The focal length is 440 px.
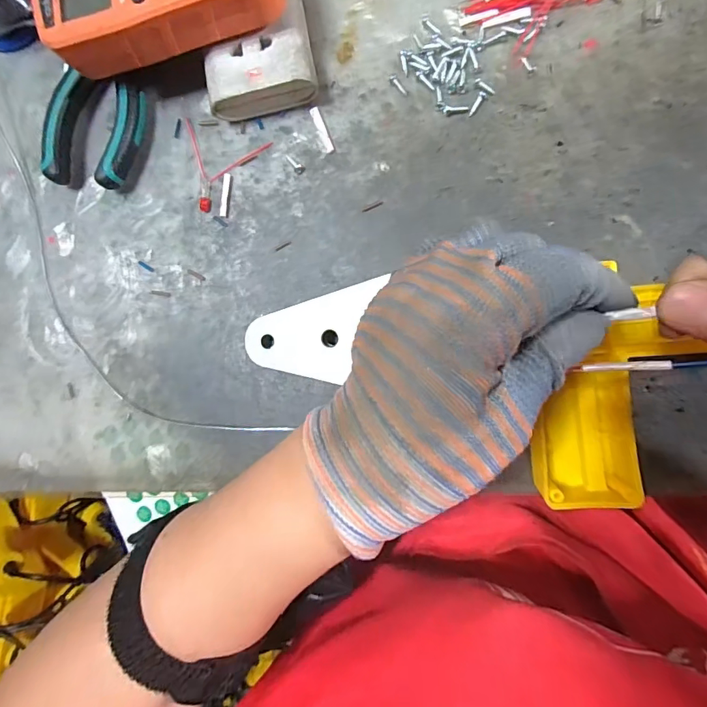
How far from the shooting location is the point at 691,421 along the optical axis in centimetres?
23.5

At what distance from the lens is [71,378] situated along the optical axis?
10.57 inches

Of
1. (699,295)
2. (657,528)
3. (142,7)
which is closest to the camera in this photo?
(699,295)

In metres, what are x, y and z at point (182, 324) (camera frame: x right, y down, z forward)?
(-0.104, -0.020, 0.261)

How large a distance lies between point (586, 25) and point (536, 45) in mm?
29

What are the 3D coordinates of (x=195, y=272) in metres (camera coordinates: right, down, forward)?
(-0.097, -0.051, 0.260)

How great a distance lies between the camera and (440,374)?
137 millimetres

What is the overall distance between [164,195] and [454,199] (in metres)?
0.178

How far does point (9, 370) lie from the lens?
27.1 cm

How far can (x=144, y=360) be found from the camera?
0.265 m

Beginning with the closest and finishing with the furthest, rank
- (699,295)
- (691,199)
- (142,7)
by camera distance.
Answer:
(699,295) < (142,7) < (691,199)

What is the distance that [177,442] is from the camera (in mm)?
265

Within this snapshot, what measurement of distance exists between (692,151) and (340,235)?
0.197 meters

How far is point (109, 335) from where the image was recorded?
0.872 ft

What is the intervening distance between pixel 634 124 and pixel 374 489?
0.790 ft

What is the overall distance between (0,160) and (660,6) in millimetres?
414

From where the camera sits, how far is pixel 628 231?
0.234 m

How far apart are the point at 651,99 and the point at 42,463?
416 mm

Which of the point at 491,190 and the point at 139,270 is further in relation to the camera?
the point at 139,270

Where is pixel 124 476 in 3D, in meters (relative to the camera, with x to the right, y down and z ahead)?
(-0.137, 0.071, 0.269)

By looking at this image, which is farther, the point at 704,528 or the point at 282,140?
the point at 704,528

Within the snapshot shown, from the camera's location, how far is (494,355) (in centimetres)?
13.8

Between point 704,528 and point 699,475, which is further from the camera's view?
point 704,528
